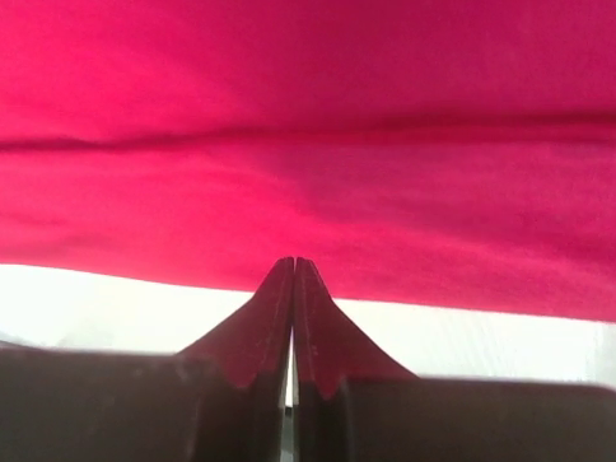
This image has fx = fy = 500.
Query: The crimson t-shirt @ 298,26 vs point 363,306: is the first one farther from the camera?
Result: Nope
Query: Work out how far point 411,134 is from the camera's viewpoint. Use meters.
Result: ~0.129 m
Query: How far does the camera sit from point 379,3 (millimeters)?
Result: ~104 mm
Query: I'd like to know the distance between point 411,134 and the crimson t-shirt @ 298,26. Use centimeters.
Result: ~4.0 cm
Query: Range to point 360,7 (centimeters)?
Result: ~10.6 cm
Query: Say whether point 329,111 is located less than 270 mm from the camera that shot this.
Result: Yep
